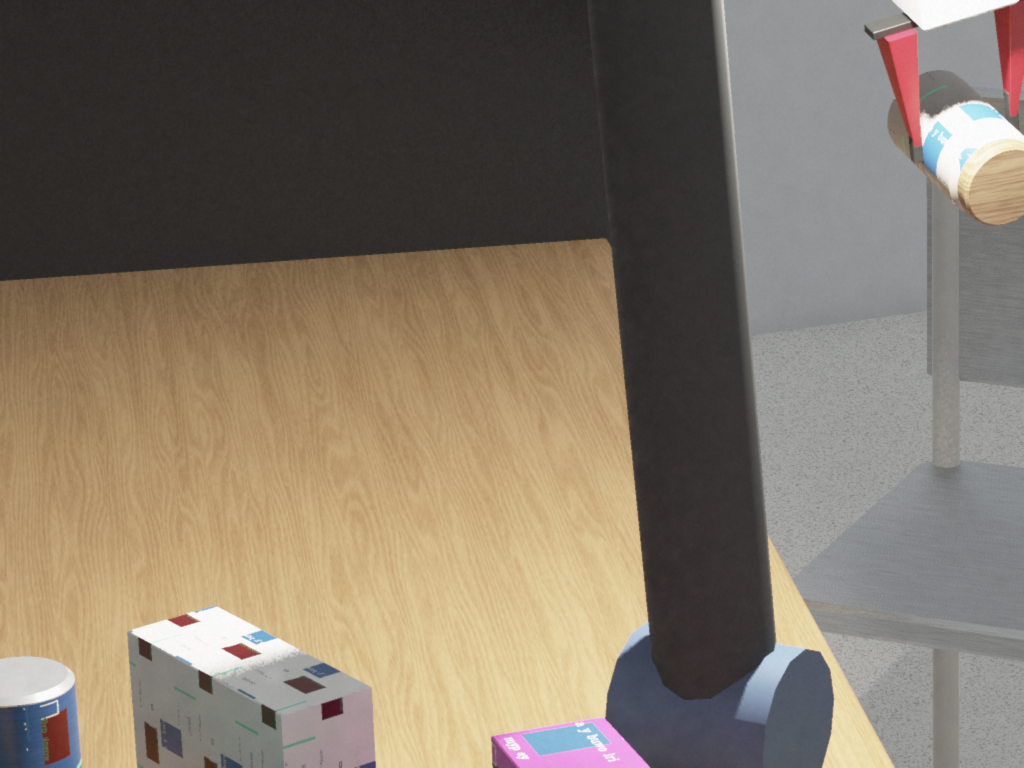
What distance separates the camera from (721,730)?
2.279 metres

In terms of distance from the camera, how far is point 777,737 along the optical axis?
2281mm

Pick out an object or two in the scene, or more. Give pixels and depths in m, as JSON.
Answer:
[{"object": "jar", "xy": [966, 148], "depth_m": 2.505}]

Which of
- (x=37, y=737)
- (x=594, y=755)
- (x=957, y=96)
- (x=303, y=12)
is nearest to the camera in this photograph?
(x=594, y=755)

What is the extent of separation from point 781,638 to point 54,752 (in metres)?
0.576

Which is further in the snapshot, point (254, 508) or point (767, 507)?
point (767, 507)

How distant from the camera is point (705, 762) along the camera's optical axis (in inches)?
90.19

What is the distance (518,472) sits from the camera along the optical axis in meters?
3.051

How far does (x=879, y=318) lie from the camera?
581.7 centimetres

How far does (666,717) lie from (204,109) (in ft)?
4.666

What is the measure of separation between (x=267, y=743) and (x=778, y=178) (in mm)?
3667

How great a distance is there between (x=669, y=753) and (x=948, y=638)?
118.1cm

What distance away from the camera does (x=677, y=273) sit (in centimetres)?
216.7

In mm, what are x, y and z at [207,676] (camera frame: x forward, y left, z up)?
(2144, 172, -165)

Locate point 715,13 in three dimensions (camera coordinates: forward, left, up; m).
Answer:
(2.121, -0.114, 0.207)

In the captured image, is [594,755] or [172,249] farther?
[172,249]

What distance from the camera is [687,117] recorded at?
2128 millimetres

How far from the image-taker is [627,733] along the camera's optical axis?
231.1cm
